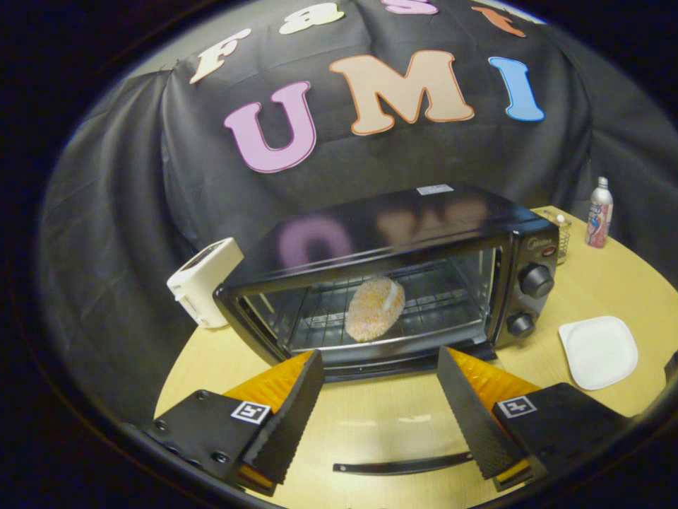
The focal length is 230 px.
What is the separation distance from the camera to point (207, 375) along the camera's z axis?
1.111 ft

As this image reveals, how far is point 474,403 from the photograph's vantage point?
63 millimetres

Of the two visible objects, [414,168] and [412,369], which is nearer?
[412,369]

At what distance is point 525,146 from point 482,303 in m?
0.631

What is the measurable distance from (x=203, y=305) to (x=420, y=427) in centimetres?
47.3

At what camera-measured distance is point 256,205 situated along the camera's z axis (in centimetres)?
69.0

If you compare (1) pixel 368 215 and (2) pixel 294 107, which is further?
(2) pixel 294 107

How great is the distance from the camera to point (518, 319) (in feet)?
0.606

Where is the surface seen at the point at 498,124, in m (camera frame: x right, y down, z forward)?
(0.423, -0.441, 0.440)

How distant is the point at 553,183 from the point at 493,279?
0.697 meters

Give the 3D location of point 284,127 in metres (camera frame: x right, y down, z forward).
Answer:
(-0.174, -0.408, 0.552)

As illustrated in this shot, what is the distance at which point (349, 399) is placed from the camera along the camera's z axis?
0.240m

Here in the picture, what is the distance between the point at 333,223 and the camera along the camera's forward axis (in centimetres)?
27.7

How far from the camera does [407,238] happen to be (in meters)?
0.183

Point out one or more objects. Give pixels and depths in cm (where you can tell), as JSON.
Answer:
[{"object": "black toaster oven", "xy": [419, 226], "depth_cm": 19.8}, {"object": "curved door handle", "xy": [405, 465]}, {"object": "spray can", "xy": [599, 212]}, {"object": "round wooden table", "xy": [631, 290]}, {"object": "empty white square plate", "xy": [597, 351]}, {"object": "round breaded patty", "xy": [374, 308], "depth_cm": 23.2}]

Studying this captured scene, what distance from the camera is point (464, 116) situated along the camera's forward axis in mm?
453

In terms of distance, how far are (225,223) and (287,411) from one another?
788 mm

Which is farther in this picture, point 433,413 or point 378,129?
point 378,129
